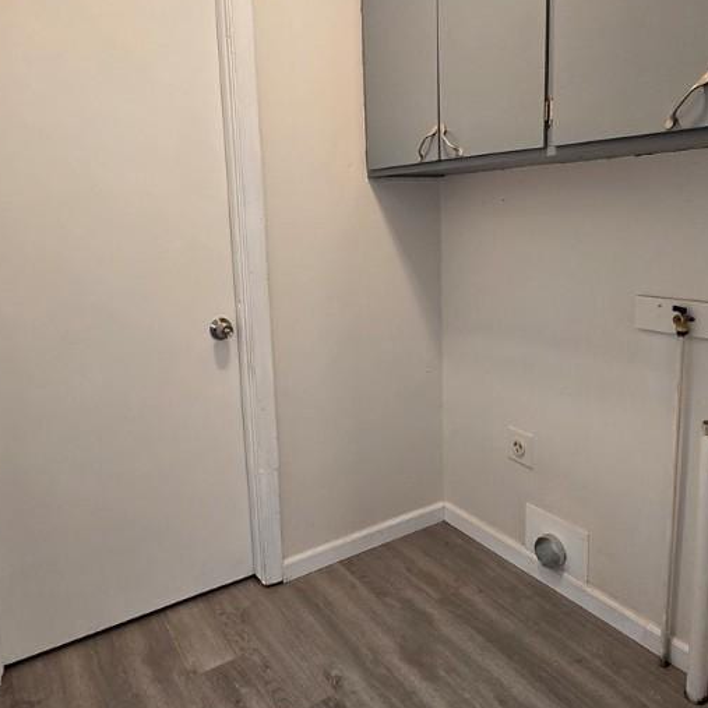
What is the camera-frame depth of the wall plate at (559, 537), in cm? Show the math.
Edge pixels: (526, 503), (584, 583)
Physical size across the view ≈ 31.1 cm
Size in pixels = √((584 - 526)² + (583 - 503)²) = 99 px
Focal length ≈ 620 px
Distance from the camera = focal length · physical size / size in pixels = 620 · 31.1 / 99 = 194.8 cm
